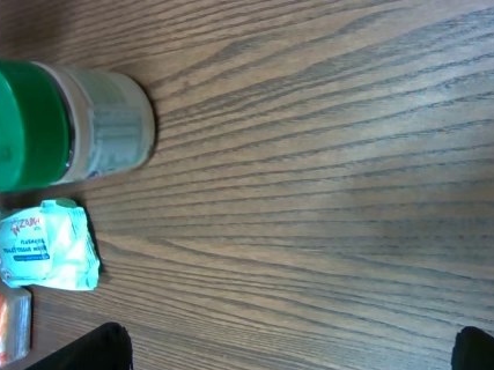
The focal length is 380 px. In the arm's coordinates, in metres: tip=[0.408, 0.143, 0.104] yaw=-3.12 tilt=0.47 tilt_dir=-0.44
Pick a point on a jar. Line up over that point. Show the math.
Jar: at (51, 126)
Going straight down, the gripper lands at: (383, 232)
Offset right in the picture ≈ -0.151 m
Offset up in the picture ≈ 0.052 m
Picture right, in the arm's axes = (cos(yaw), sin(yaw)) = (cos(-3.12), sin(-3.12)) = (-1.000, -0.022)
Picture up, in the arm's axes = (-sin(yaw), cos(yaw)) = (0.022, -1.000)
Move = offset right × picture right + offset up × picture up = -0.151 × (-1.000, -0.022) + 0.052 × (0.022, -1.000) = (0.152, -0.049) m
New position = tip + move = (0.408, 0.143) + (0.152, -0.049) = (0.560, 0.094) m
Distance to move = √(0.152² + (-0.049)²) = 0.160 m
Lined up before the move (within 0.02 m)? 0.160 ≥ 0.02, so no
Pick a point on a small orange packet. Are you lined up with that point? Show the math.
Small orange packet: at (0, 301)
Going straight down, the gripper lands at: (383, 232)
Offset right in the picture ≈ -0.330 m
Offset up in the picture ≈ -0.104 m
Picture right, in the arm's axes = (cos(yaw), sin(yaw)) = (cos(-3.12), sin(-3.12)) = (-1.000, -0.022)
Picture up, in the arm's axes = (-sin(yaw), cos(yaw)) = (0.022, -1.000)
Move = offset right × picture right + offset up × picture up = -0.330 × (-1.000, -0.022) + (-0.104) × (0.022, -1.000) = (0.328, 0.111) m
New position = tip + move = (0.408, 0.143) + (0.328, 0.111) = (0.736, 0.254) m
Distance to move = √(0.328² + 0.111²) = 0.346 m
Lined up (within 0.02 m)? 0.346 ≥ 0.02, so no
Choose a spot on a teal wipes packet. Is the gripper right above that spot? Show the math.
Teal wipes packet: at (38, 238)
Going straight down, the gripper lands at: (383, 232)
Offset right in the picture ≈ -0.255 m
Offset up in the picture ≈ -0.034 m
Picture right, in the arm's axes = (cos(yaw), sin(yaw)) = (cos(-3.12), sin(-3.12)) = (-1.000, -0.022)
Picture up, in the arm's axes = (-sin(yaw), cos(yaw)) = (0.022, -1.000)
Move = offset right × picture right + offset up × picture up = -0.255 × (-1.000, -0.022) + (-0.034) × (0.022, -1.000) = (0.254, 0.040) m
New position = tip + move = (0.408, 0.143) + (0.254, 0.040) = (0.662, 0.183) m
Distance to move = √(0.254² + 0.040²) = 0.257 m
Lined up (within 0.02 m)? 0.257 ≥ 0.02, so no
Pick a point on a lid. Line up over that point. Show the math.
Lid: at (8, 121)
Going straight down, the gripper lands at: (383, 232)
Offset right in the picture ≈ -0.162 m
Offset up in the picture ≈ 0.054 m
Picture right, in the arm's axes = (cos(yaw), sin(yaw)) = (cos(-3.12), sin(-3.12)) = (-1.000, -0.022)
Picture up, in the arm's axes = (-sin(yaw), cos(yaw)) = (0.022, -1.000)
Move = offset right × picture right + offset up × picture up = -0.162 × (-1.000, -0.022) + 0.054 × (0.022, -1.000) = (0.163, -0.050) m
New position = tip + move = (0.408, 0.143) + (0.163, -0.050) = (0.571, 0.093) m
Distance to move = √(0.163² + (-0.050)²) = 0.170 m
Lined up before the move (within 0.02 m)? 0.170 ≥ 0.02, so no
